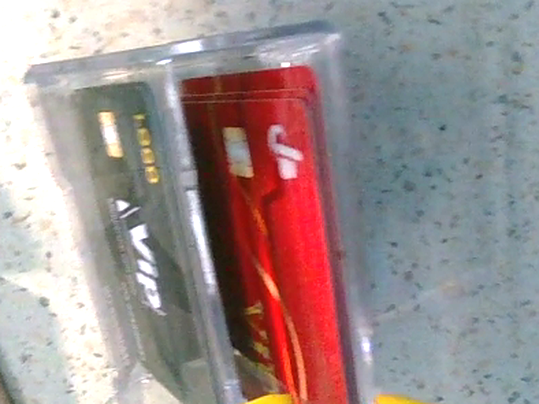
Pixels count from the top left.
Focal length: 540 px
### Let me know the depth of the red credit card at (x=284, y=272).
11.6 cm

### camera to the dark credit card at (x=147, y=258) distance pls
14.0 cm

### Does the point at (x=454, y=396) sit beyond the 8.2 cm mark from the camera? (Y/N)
Y

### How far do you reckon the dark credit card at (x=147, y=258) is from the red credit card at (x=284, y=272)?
4.2 cm

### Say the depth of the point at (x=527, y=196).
15.4 cm

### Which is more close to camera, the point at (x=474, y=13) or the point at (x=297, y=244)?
The point at (x=297, y=244)

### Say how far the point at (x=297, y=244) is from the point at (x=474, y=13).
8.5 cm

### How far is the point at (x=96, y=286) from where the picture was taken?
18.1 cm

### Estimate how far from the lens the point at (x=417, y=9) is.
14.5 cm

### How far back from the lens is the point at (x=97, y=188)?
15.5 cm

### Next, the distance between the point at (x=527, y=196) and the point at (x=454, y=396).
7.3 cm

